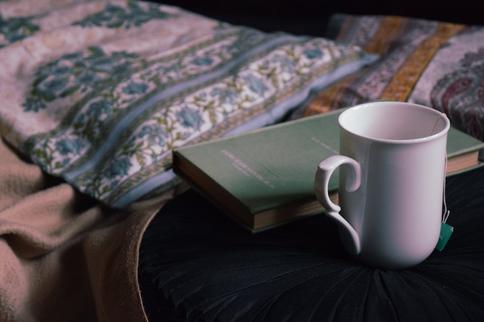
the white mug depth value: 55 cm
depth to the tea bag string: 62 cm
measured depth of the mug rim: 54 cm
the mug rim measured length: 8 cm
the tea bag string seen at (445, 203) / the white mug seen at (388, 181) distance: 9 cm
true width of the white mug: 9 cm
